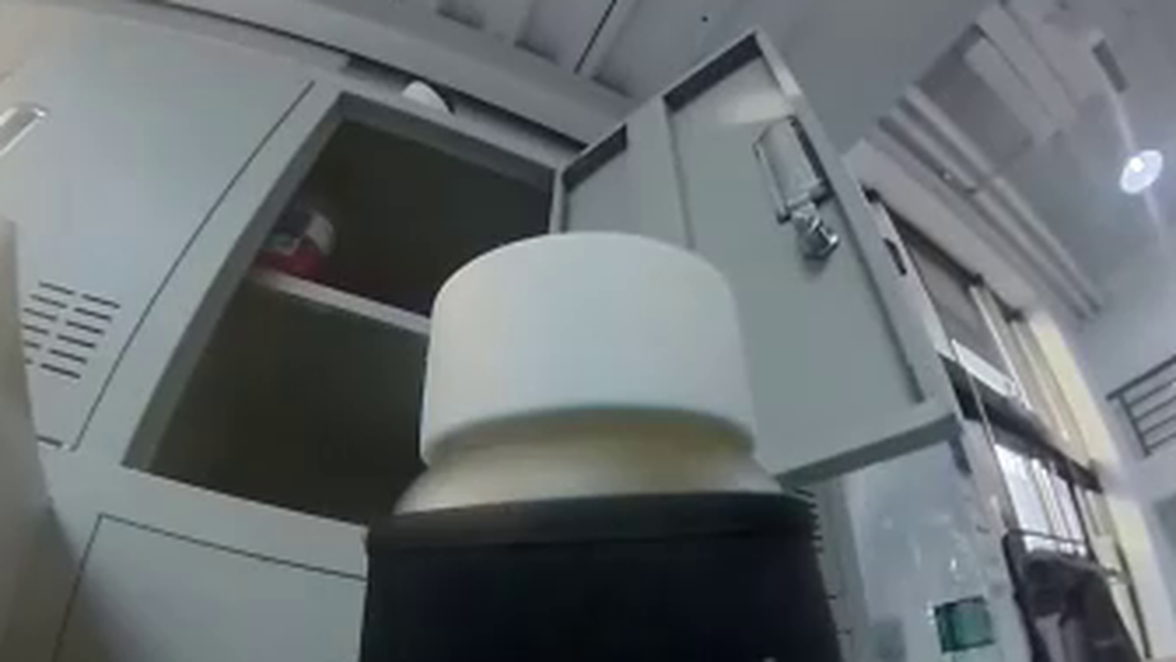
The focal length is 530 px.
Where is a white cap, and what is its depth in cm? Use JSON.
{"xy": [565, 323], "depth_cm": 10.3}
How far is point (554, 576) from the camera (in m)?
0.08
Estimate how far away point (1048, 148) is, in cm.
215.0
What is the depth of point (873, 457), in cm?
20.6
